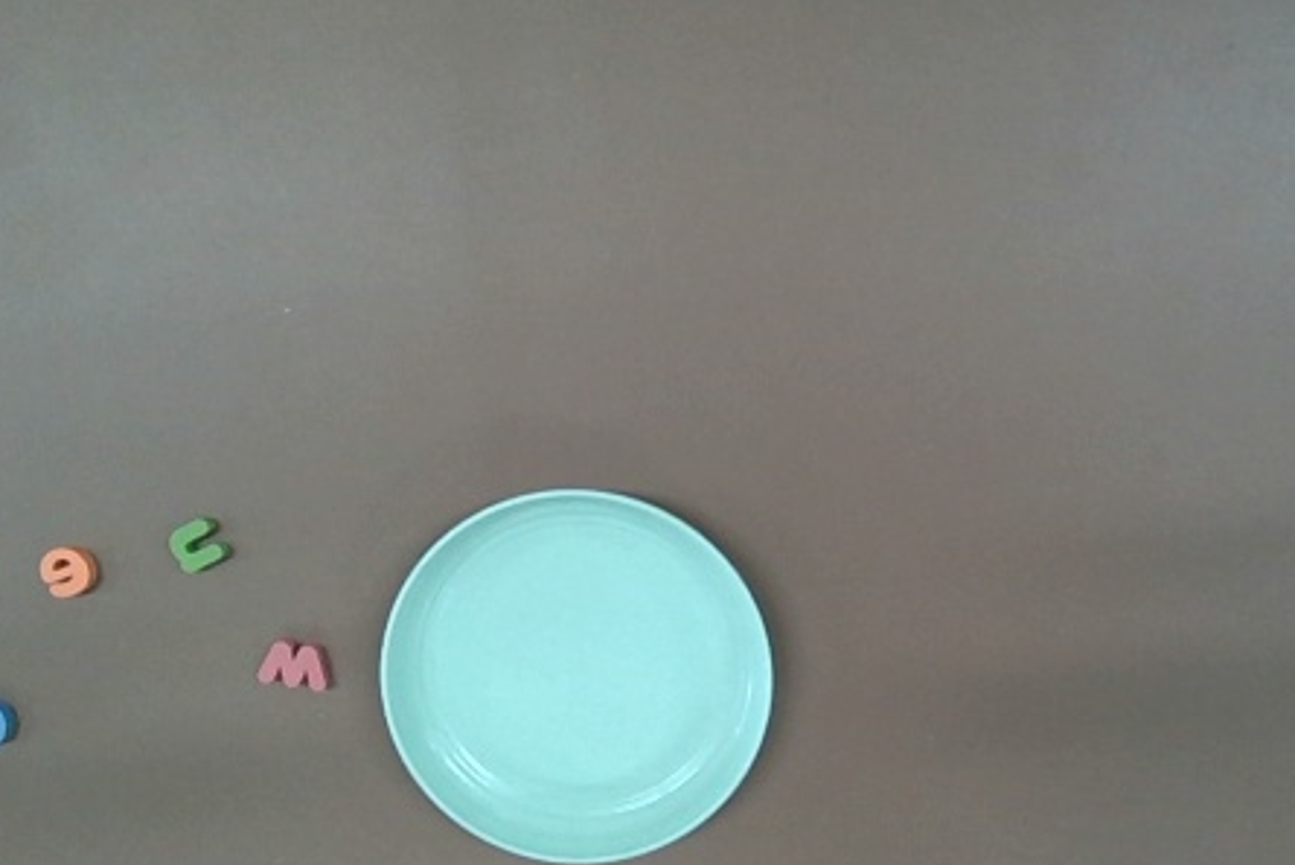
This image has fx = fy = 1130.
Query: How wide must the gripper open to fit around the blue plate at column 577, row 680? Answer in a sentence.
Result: The width of the blue plate at column 577, row 680 is 7.7 inches.
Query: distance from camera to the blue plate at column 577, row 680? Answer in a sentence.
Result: From the lens, the blue plate at column 577, row 680 is about 23.2 inches away.
